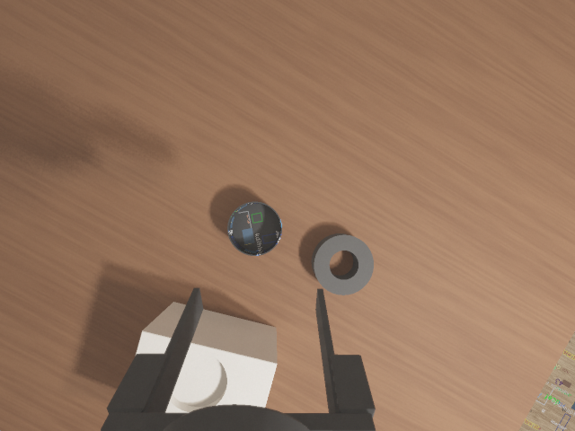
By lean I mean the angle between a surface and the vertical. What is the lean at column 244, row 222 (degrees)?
90
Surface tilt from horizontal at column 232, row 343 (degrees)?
90
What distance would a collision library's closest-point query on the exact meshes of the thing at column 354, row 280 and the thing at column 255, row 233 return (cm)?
4.3
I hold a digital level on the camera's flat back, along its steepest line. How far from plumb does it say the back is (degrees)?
87
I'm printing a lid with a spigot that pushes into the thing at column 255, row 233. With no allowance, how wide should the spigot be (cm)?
5.4
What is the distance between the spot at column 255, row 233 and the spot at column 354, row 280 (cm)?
12.0
